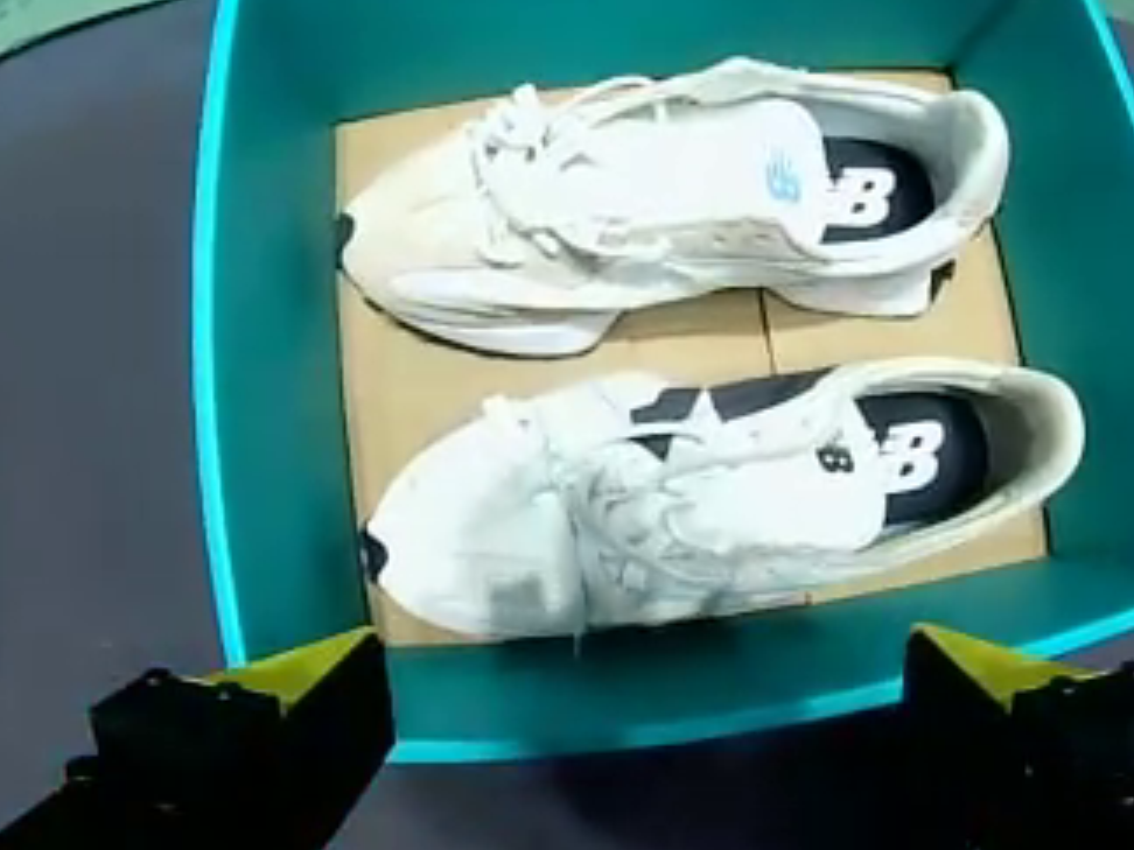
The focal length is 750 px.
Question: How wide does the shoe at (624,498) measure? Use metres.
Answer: approx. 0.084 metres

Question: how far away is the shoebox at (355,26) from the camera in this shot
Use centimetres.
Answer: approx. 28.7 centimetres

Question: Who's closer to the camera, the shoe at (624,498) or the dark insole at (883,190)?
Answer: the shoe

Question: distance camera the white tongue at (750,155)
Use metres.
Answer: approx. 0.279 metres

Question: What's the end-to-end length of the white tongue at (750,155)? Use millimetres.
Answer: approx. 93 millimetres

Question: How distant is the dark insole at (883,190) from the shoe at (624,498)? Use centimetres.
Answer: approx. 18.6 centimetres

